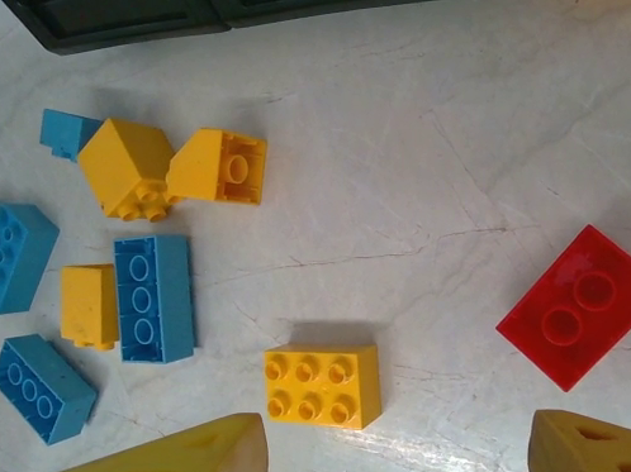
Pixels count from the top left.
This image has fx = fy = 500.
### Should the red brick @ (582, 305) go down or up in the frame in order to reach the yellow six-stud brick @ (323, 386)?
down

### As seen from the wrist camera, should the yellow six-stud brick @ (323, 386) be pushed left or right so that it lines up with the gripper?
right

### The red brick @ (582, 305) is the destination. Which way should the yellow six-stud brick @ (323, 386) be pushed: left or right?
right

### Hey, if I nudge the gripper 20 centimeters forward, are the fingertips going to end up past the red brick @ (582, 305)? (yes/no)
yes

